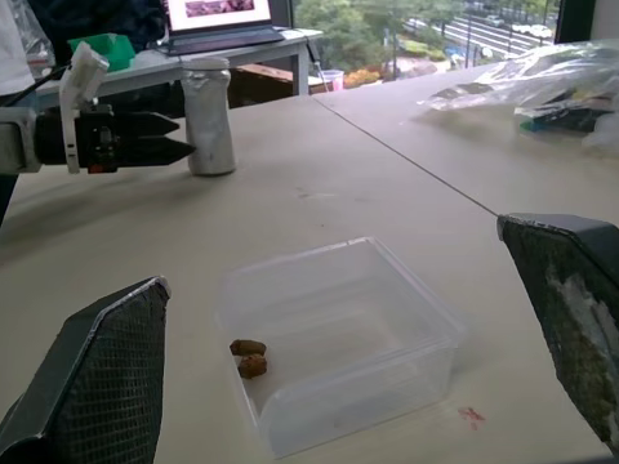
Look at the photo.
Prompt: Depth estimate for point (355,110), please.
Response: 0.732 m.

Prompt: hey which is further back, point (550,121) or point (605,361)
Response: Point (550,121).

Prompt: Does point (477,108) appear closer to the camera than point (611,343) in this picture? Yes or no?
Response: No.

Prompt: Camera distance of point (70,123)?
Response: 0.453 m.

